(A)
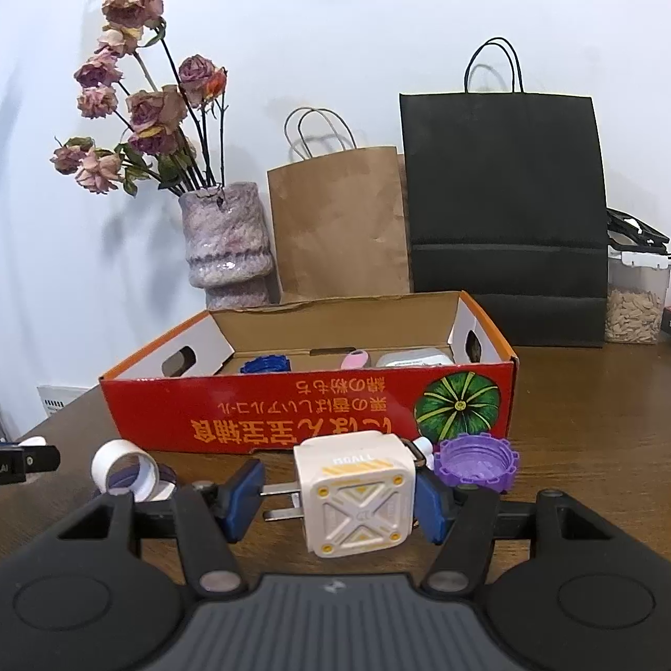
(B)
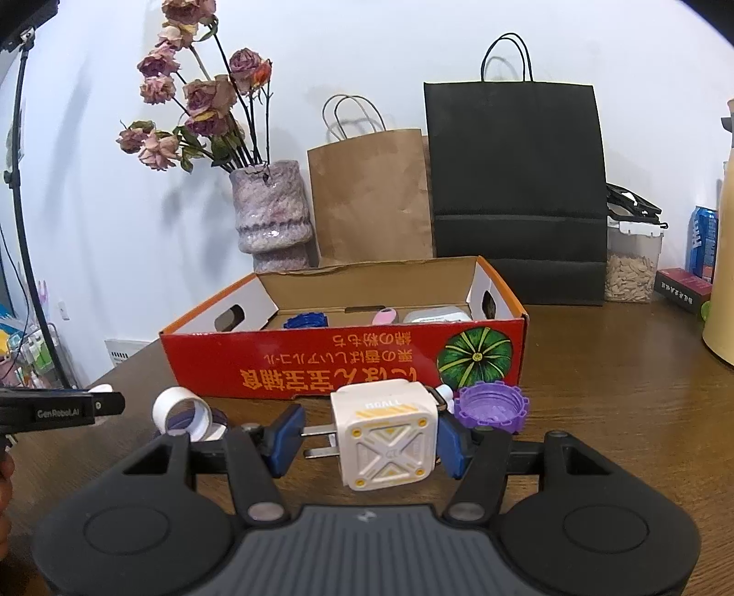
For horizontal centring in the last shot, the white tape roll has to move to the right.
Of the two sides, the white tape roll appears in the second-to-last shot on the left.
